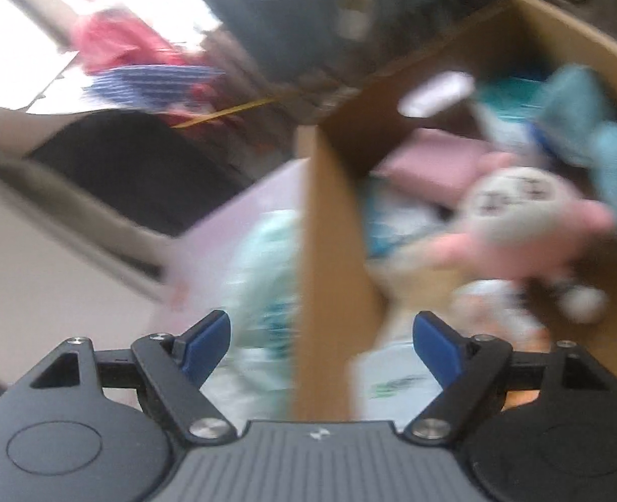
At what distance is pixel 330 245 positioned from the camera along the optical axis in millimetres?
302

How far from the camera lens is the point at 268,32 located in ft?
4.141

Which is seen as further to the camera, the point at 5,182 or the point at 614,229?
the point at 5,182

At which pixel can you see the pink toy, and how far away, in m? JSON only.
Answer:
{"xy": [516, 219], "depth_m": 0.215}

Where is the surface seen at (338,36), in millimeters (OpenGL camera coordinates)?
(108, 810, -1262)

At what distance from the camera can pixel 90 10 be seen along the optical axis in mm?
1279

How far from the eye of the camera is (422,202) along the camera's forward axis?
14.03 inches

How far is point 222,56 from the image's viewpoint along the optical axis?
1.472 metres

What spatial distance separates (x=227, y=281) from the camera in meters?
0.598

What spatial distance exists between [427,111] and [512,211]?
0.684ft

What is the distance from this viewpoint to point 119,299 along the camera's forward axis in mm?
668

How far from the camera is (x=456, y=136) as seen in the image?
36.4cm

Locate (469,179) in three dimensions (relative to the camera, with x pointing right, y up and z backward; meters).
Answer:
(0.143, 0.063, -0.309)

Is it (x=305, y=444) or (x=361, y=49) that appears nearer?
(x=305, y=444)

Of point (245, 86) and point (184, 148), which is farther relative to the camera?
point (245, 86)

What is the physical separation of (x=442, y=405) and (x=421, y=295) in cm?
24.2

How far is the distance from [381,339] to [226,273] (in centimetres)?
37.4

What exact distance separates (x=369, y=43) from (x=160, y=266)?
3.831 feet
